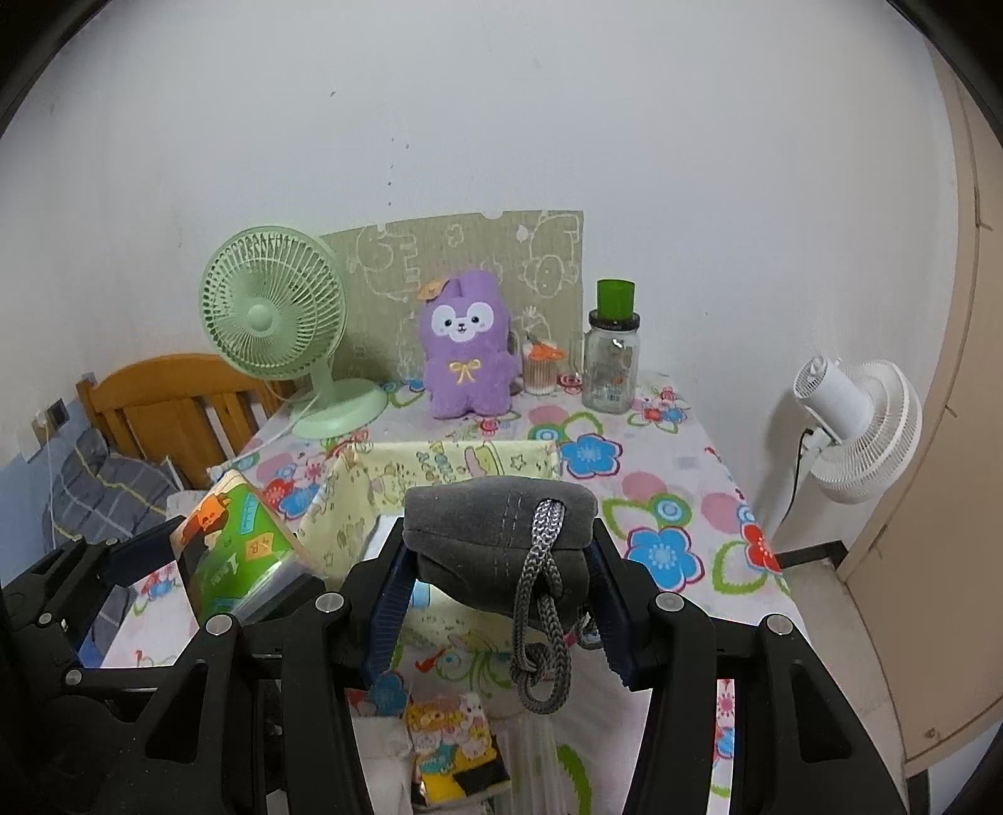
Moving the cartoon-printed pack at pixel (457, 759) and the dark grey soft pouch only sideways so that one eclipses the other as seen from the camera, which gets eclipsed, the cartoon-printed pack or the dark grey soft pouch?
the cartoon-printed pack
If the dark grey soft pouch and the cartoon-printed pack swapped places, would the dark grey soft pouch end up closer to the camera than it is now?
no
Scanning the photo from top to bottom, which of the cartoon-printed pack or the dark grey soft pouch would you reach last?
the cartoon-printed pack
